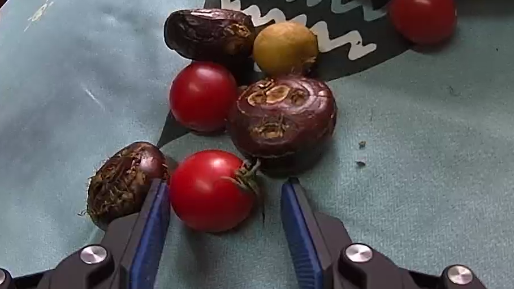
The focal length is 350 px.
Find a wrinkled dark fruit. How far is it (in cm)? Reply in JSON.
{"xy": [208, 34], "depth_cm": 14.9}
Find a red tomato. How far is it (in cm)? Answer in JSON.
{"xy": [212, 189], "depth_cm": 11.2}
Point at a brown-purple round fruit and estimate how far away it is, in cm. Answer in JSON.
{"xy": [283, 116], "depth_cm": 12.2}
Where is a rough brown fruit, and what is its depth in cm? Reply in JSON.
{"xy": [126, 178], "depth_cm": 12.3}
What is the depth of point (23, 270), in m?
0.150
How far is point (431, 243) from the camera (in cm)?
9.4
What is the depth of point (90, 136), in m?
0.190
